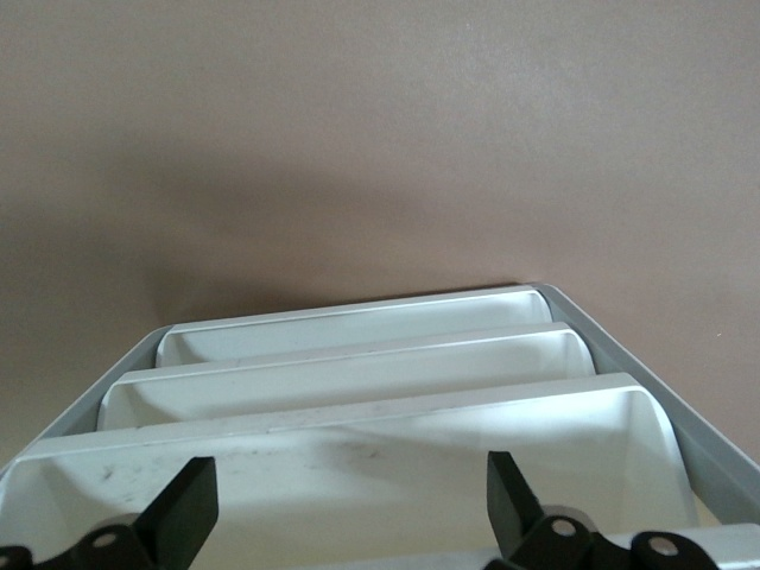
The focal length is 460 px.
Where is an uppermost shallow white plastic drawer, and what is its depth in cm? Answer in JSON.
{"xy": [381, 321], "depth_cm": 31.3}
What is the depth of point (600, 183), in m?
0.303
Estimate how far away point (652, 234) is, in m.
0.317
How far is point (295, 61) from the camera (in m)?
0.272
